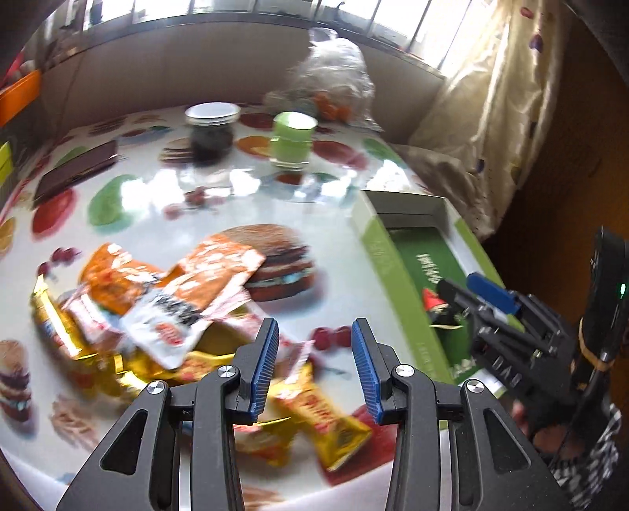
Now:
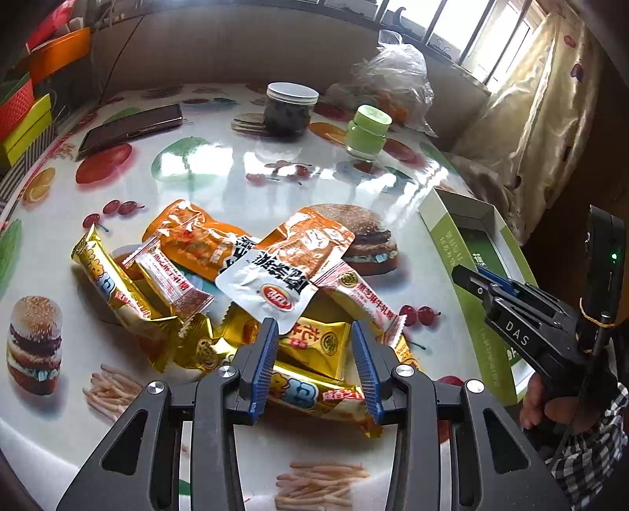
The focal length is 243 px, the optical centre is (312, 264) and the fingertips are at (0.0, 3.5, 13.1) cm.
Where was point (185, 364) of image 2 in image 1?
[109, 393]
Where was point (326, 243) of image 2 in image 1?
[225, 272]
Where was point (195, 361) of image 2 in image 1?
[114, 390]
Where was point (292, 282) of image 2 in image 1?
[183, 318]
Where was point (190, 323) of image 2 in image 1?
[107, 359]
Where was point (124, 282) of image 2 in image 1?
[64, 325]
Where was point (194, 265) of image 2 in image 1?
[114, 305]
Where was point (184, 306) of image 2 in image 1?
[103, 344]
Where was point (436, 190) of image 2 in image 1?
[365, 192]
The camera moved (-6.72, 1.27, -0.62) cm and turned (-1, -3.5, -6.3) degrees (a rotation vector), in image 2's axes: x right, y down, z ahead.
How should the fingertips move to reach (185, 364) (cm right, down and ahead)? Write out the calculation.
In image 1: (109, 393)
Lens distortion: too large to triangulate
Depth ~ 12.1 cm
Right of the camera ~ -7.6 cm
Down from the camera ~ 5.9 cm
From the fingertips = (right, down, depth) - fingertips = (-7.6, 5.9, 12.1) - (0.0, 3.5, 13.1) = (-7.6, 2.4, -1.0) cm
Would the fingertips close on that exact spot? no
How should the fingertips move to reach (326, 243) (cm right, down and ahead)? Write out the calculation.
In image 1: (225, 272)
Lens distortion: small
With the camera's turn undone = (225, 272) rotated by (1, 3.5, 6.3) degrees = (241, 259)
Parallax in x = 241 - 326 = -85 px
Pixels from centre = 241 - 312 = -71 px
Depth = (focal length * move right - pixels from centre * move ahead) / parallax = (243 * (-6.72) - (-71) * (-0.62)) / (-85) = (-1632.96 - 44.02) / (-85) = -1676.98 / (-85) = 19.7 cm
Right of the camera = (x - centre x) * depth / focal length = (326 - 312) * 19.7 / 243 = 1.1 cm
Down from the camera = (y - centre y) * depth / focal length = (243 - 264) * 19.7 / 243 = -1.7 cm
From the fingertips = (right, down, depth) - fingertips = (1.1, -1.7, 19.7) - (0.0, 3.5, 13.1) = (1.1, -5.2, 6.6) cm
Would the fingertips close on that exact spot? no
